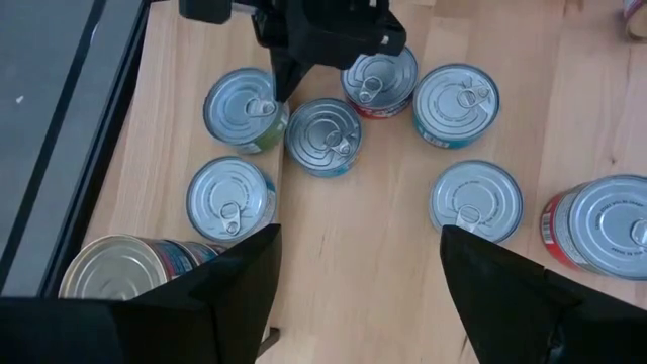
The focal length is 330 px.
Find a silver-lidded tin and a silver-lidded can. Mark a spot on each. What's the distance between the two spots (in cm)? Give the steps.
Silver-lidded tin: at (380, 79), depth: about 33.7 cm
Silver-lidded can: at (475, 198), depth: about 31.9 cm
Offset across the image: about 15.2 cm
Depth offset = 33.7 - 31.9 = 1.8 cm
Straight-line distance = sqrt(offset across the image^2 + depth offset^2) = sqrt(15.2^2 + 1.8^2) = 15.3 cm
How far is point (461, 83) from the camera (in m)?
0.342
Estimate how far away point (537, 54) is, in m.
0.364
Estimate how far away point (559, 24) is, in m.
0.366
